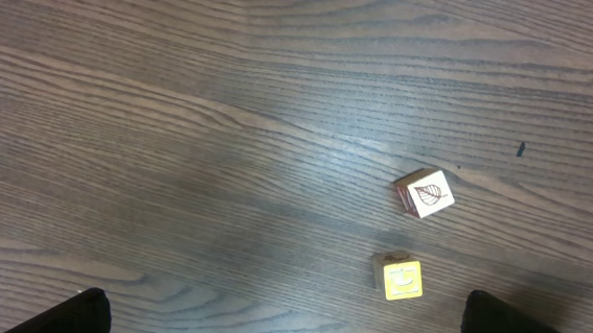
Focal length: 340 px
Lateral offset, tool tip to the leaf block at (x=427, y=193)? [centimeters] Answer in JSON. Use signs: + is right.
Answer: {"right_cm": 11.6}
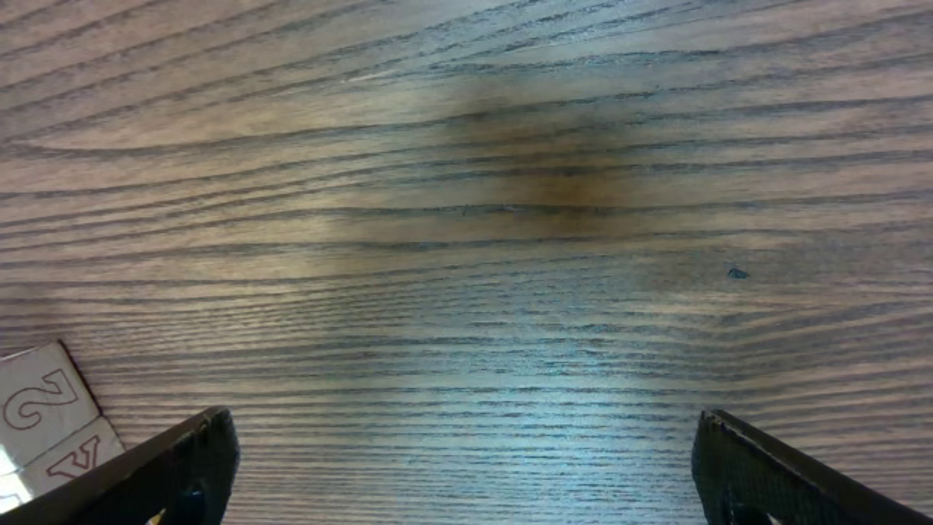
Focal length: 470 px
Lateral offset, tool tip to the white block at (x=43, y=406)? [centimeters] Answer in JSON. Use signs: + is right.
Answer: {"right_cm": -13.5}
